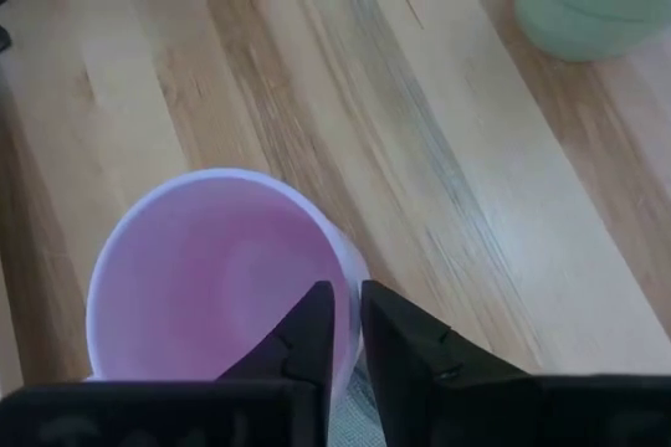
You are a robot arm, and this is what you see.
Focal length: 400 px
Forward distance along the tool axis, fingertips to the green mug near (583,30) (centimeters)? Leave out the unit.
7.8
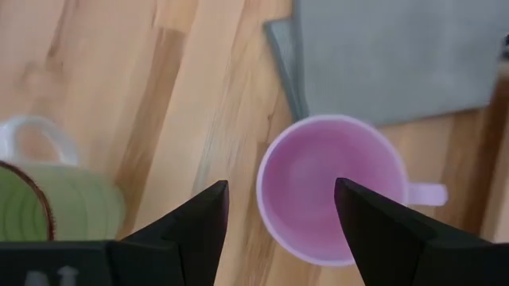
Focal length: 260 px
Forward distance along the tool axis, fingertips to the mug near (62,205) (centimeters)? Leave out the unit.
2.7
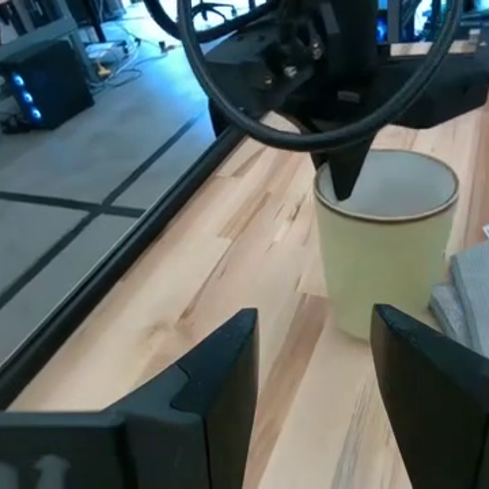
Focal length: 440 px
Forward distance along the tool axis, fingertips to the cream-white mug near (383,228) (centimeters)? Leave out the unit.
15.1
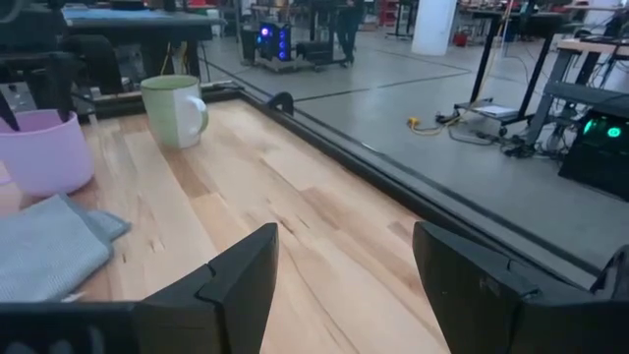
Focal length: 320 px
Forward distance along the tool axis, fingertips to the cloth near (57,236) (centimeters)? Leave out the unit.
18.2
